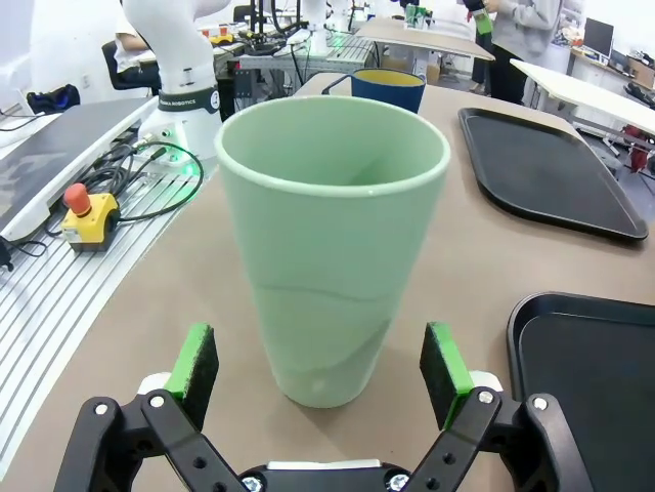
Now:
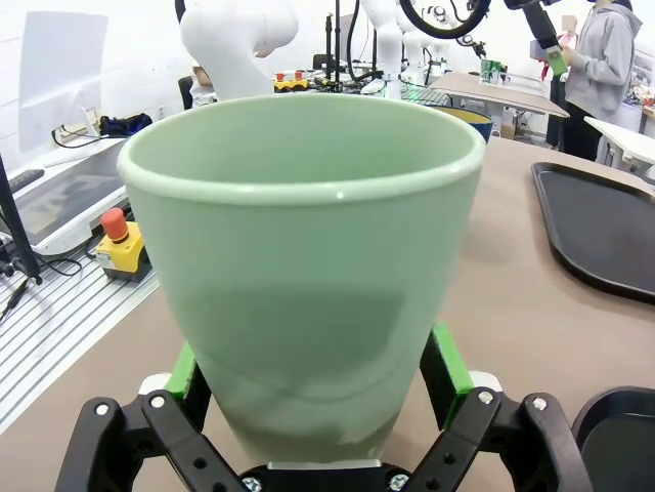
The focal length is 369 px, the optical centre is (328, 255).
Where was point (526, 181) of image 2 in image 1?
[453, 126]
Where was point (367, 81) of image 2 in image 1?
[293, 31]
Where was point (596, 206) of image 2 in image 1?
[519, 146]
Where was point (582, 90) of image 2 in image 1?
[509, 34]
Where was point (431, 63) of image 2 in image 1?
[354, 8]
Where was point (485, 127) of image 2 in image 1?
[419, 89]
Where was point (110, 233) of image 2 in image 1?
[74, 208]
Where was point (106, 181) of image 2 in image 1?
[54, 159]
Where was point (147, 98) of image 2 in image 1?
[71, 68]
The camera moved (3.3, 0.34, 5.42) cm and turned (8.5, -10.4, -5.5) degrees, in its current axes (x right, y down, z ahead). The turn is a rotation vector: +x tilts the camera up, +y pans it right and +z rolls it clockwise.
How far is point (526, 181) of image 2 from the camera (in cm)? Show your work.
Same point in image 1: (453, 126)
Lens distortion: too large to triangulate
Estimated depth ≈ 48.9 cm
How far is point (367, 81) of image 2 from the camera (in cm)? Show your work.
Same point in image 1: (293, 31)
Lens distortion: too large to triangulate
Estimated depth ≈ 160.1 cm
